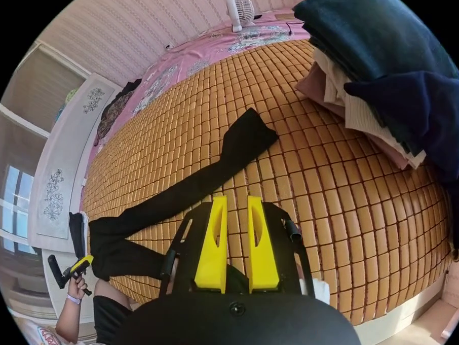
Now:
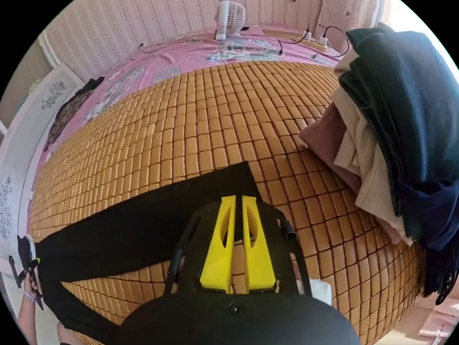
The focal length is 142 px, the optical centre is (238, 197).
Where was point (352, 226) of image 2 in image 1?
[350, 150]
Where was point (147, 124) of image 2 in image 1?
[189, 103]
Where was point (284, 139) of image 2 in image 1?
[288, 94]
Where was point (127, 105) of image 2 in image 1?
[170, 94]
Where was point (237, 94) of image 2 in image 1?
[253, 71]
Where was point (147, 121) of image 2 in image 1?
[189, 101]
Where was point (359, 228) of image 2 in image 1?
[358, 152]
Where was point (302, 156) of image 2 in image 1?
[302, 103]
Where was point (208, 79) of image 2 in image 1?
[231, 65]
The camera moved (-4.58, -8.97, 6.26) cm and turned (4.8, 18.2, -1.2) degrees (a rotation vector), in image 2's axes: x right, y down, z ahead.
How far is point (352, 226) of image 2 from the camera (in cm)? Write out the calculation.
Same point in image 1: (350, 150)
Lens distortion: too large to triangulate
Estimated depth: about 15.3 cm
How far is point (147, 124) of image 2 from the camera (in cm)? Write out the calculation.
Same point in image 1: (189, 103)
Lens distortion: too large to triangulate
Estimated depth: about 23.1 cm
